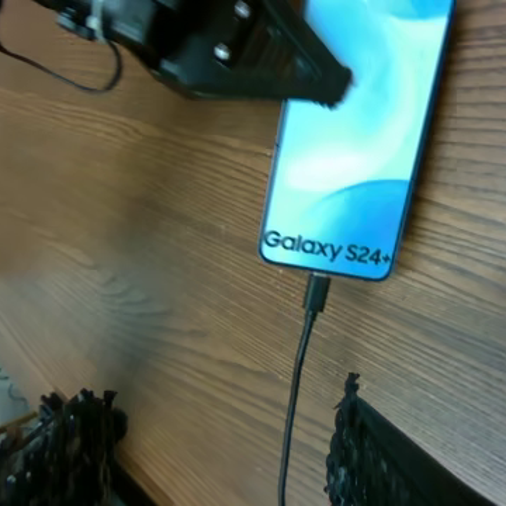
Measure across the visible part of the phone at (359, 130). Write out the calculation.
True size: about 7.2 cm
Edge pixels: (283, 114), (422, 144)
Size in the image = sqrt((422 - 283)^2 + (144 - 114)^2) = 142 px
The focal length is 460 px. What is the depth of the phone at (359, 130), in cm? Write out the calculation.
Distance = focal length * true size / size in the image = 460 * 7.2 / 142 = 23.3 cm
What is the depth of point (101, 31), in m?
0.215
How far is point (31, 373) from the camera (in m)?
0.645
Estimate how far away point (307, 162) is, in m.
0.242
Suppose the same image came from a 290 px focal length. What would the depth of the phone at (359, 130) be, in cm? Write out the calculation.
Distance = focal length * true size / size in the image = 290 * 7.2 / 142 = 14.7 cm
